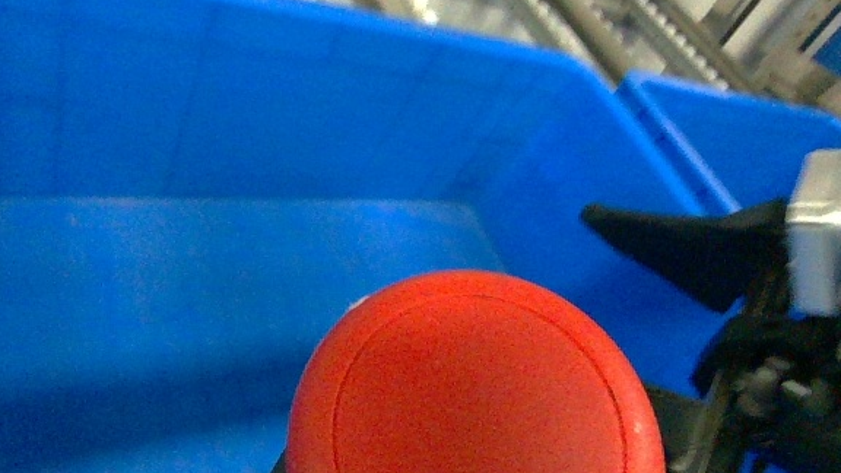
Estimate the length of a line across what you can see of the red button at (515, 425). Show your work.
True span: about 3.9 cm
Edges: (291, 425), (656, 425)
Span in pixels = 656 - 291 = 365 px
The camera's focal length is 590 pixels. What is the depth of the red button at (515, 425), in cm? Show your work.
Distance = focal length * true span / span in pixels = 590 * 3.9 / 365 = 6.3 cm
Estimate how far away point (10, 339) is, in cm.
29.8
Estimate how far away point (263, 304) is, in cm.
37.7
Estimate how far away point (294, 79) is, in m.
0.330
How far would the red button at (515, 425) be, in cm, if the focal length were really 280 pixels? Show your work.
Distance = focal length * true span / span in pixels = 280 * 3.9 / 365 = 3.0 cm
